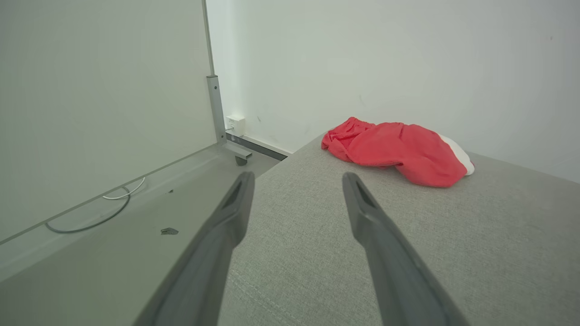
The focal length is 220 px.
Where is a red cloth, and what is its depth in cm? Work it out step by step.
Pixel: (387, 144)
Edge pixels: (334, 128), (466, 170)
Apparent size = sqrt((466 - 334)^2 + (170 - 128)^2) = 139 px
True size: about 23.8 cm
Distance from the camera = focal length * true size / apparent size = 220 * 23.8 / 139 = 37.7 cm
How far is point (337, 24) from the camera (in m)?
0.678
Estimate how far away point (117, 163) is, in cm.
73.0
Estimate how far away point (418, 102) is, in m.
0.639
